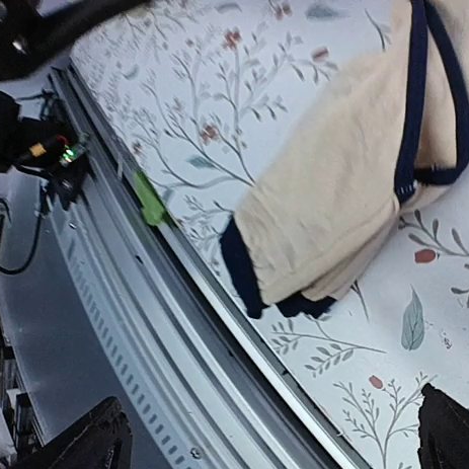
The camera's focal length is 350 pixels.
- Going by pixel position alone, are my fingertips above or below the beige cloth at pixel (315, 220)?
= Below.
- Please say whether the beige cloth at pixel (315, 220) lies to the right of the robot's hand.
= Yep.
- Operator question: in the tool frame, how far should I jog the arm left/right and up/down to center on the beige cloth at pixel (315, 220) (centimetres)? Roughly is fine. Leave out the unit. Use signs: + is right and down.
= 2, -3
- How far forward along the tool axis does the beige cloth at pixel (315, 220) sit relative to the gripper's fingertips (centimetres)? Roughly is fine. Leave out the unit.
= 9
